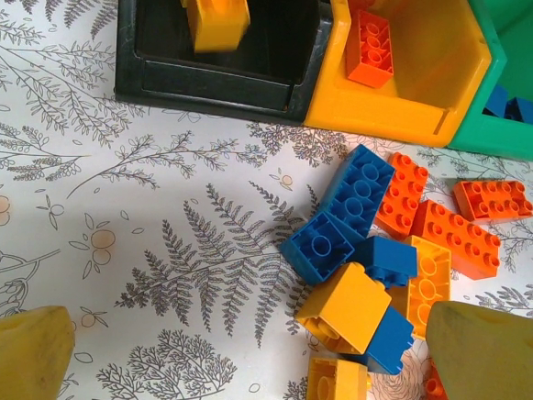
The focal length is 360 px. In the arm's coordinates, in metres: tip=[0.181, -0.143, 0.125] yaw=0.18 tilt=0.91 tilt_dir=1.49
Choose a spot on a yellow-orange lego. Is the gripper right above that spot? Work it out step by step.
Yellow-orange lego: at (344, 308)
Where the gripper would land: (181, 334)
Offset right in the picture: about 0.083 m
Offset up in the picture: about 0.012 m
Picture right, in the arm's axes = (cos(yaw), sin(yaw)) = (cos(0.18), sin(0.18)) = (0.984, 0.179)
Picture up, in the arm's axes = (-sin(yaw), cos(yaw)) = (-0.179, 0.984)
Move = offset right * picture right + offset up * picture up = 0.083 * (0.984, 0.179) + 0.012 * (-0.179, 0.984) = (0.080, 0.027) m
New position = tip + move = (0.181, -0.143) + (0.080, 0.027) = (0.261, -0.116) m
Length of the move = sqrt(0.080^2 + 0.027^2) = 0.084 m
Lined up (within 0.02 m)? 0.084 >= 0.02, so no
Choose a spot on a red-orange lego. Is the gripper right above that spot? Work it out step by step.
Red-orange lego: at (474, 248)
Where the gripper would land: (181, 334)
Offset right in the picture: about 0.199 m
Offset up in the picture: about 0.055 m
Picture right, in the arm's axes = (cos(yaw), sin(yaw)) = (cos(0.18), sin(0.18)) = (0.984, 0.179)
Picture up, in the arm's axes = (-sin(yaw), cos(yaw)) = (-0.179, 0.984)
Move = offset right * picture right + offset up * picture up = 0.199 * (0.984, 0.179) + 0.055 * (-0.179, 0.984) = (0.186, 0.090) m
New position = tip + move = (0.181, -0.143) + (0.186, 0.090) = (0.367, -0.053) m
Length of the move = sqrt(0.186^2 + 0.090^2) = 0.207 m
Lined up (within 0.02 m)? 0.207 >= 0.02, so no
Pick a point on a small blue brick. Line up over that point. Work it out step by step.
Small blue brick: at (391, 340)
Where the gripper would land: (181, 334)
Offset right in the picture: about 0.110 m
Offset up in the picture: about -0.005 m
Picture right, in the arm's axes = (cos(yaw), sin(yaw)) = (cos(0.18), sin(0.18)) = (0.984, 0.179)
Picture up, in the arm's axes = (-sin(yaw), cos(yaw)) = (-0.179, 0.984)
Move = offset right * picture right + offset up * picture up = 0.110 * (0.984, 0.179) + (-0.005) * (-0.179, 0.984) = (0.109, 0.015) m
New position = tip + move = (0.181, -0.143) + (0.109, 0.015) = (0.290, -0.128) m
Length of the move = sqrt(0.109^2 + 0.015^2) = 0.110 m
Lined up before moving (within 0.02 m)? 0.110 >= 0.02, so no
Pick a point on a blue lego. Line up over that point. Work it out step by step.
Blue lego: at (317, 249)
Where the gripper would land: (181, 334)
Offset right in the picture: about 0.079 m
Offset up in the picture: about 0.049 m
Picture right, in the arm's axes = (cos(yaw), sin(yaw)) = (cos(0.18), sin(0.18)) = (0.984, 0.179)
Picture up, in the arm's axes = (-sin(yaw), cos(yaw)) = (-0.179, 0.984)
Move = offset right * picture right + offset up * picture up = 0.079 * (0.984, 0.179) + 0.049 * (-0.179, 0.984) = (0.069, 0.062) m
New position = tip + move = (0.181, -0.143) + (0.069, 0.062) = (0.250, -0.081) m
Length of the move = sqrt(0.069^2 + 0.062^2) = 0.093 m
Lined up before moving (within 0.02 m)? 0.093 >= 0.02, so no
